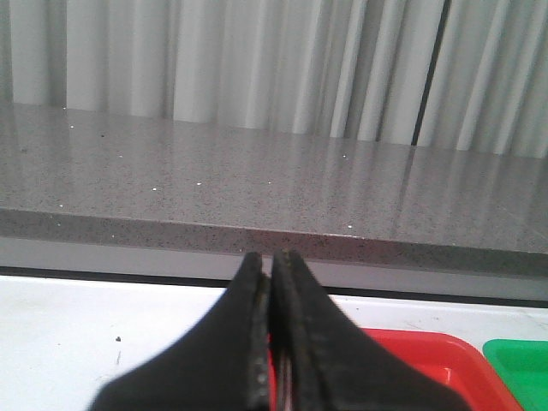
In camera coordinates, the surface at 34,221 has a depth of 54.7 centimetres.
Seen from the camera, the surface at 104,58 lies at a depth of 113.4 centimetres.
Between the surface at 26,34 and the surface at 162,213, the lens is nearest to the surface at 162,213.
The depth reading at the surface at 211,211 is 60.7 centimetres.
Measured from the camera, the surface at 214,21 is 110.2 centimetres away.
